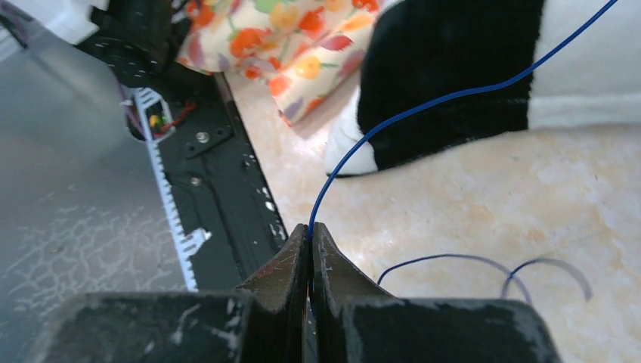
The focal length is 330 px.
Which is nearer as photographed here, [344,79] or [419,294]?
[419,294]

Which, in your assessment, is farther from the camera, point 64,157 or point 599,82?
point 64,157

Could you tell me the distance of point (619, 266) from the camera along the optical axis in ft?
0.863

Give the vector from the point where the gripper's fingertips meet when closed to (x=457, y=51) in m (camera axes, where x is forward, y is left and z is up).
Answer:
(0.083, -0.102, 0.115)

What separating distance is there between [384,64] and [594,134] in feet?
0.658

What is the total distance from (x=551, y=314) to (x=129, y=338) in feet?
1.090

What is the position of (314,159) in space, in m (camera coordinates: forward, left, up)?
(0.358, 0.007, 0.026)

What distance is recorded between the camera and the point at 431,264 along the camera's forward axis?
303mm

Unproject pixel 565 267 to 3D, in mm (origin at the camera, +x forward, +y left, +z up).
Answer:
(273, -207, -71)

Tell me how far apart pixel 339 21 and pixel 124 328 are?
0.353m

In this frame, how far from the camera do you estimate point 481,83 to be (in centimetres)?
24.8

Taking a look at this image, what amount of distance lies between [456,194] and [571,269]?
109 millimetres

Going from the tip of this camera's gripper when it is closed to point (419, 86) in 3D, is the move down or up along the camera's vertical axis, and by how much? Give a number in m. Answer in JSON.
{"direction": "up", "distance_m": 0.101}

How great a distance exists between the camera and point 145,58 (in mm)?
315

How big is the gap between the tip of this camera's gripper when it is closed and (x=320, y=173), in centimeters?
20.6

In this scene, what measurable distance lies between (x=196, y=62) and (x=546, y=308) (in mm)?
404

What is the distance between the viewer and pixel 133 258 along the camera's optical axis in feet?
1.283

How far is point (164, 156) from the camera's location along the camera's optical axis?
1.344ft

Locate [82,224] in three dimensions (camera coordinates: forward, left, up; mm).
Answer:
(424, 313, -53)

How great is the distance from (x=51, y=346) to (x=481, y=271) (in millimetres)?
317

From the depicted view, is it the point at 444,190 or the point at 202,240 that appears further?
the point at 202,240

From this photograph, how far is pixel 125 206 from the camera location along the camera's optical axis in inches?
16.18

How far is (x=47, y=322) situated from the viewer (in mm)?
407

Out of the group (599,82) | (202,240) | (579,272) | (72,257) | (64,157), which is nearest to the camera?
(599,82)

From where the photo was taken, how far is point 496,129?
293 millimetres

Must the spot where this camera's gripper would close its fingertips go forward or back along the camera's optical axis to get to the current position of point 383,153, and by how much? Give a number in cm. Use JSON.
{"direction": "forward", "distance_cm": 16.5}

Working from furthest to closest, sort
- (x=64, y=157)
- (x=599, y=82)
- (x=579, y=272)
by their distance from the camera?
(x=64, y=157), (x=579, y=272), (x=599, y=82)
